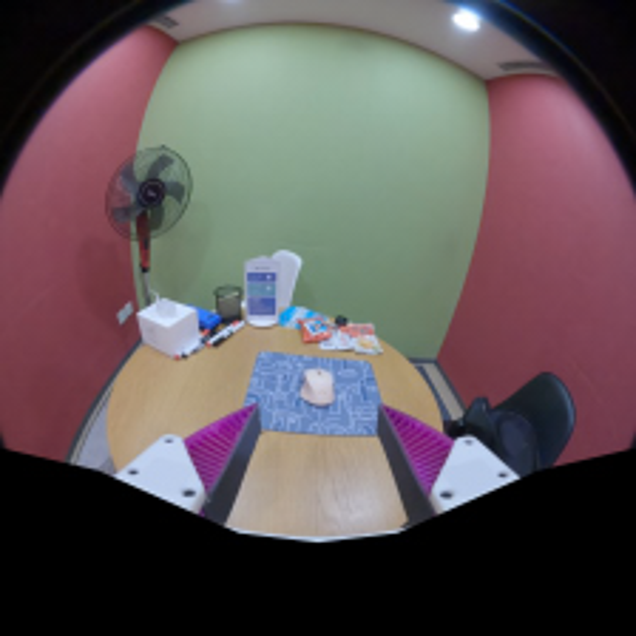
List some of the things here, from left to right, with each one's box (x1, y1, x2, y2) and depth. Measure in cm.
1. black electric fan: [105, 145, 190, 304], 75.5 cm
2. white display stand: [114, 434, 204, 514], 6.8 cm
3. white tissue box: [136, 298, 199, 358], 52.8 cm
4. blue box: [193, 307, 221, 329], 67.4 cm
5. dark mesh pen holder: [216, 287, 241, 324], 71.3 cm
6. blue patterned mouse pad: [244, 352, 380, 437], 53.4 cm
7. white display stand: [244, 256, 281, 327], 70.5 cm
8. white display stand: [273, 250, 304, 309], 118.0 cm
9. snack packet: [278, 307, 327, 329], 83.6 cm
10. snack packet: [298, 315, 332, 344], 74.4 cm
11. white computer mouse: [301, 369, 335, 406], 49.8 cm
12. snack packet: [321, 329, 355, 349], 74.6 cm
13. snack packet: [341, 324, 375, 338], 79.6 cm
14. snack packet: [355, 335, 383, 355], 73.8 cm
15. white display stand: [429, 434, 520, 514], 6.9 cm

